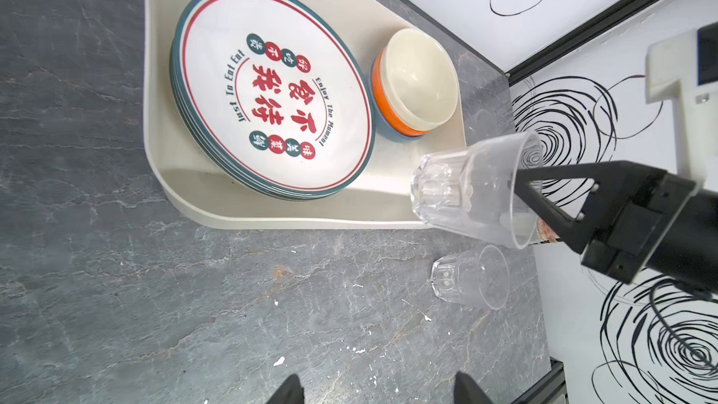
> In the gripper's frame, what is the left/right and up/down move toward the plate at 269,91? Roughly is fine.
4 inches left, 3 inches up.
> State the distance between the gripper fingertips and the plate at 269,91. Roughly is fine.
About 11 inches.
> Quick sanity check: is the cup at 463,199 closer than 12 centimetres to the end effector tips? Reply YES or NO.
NO.
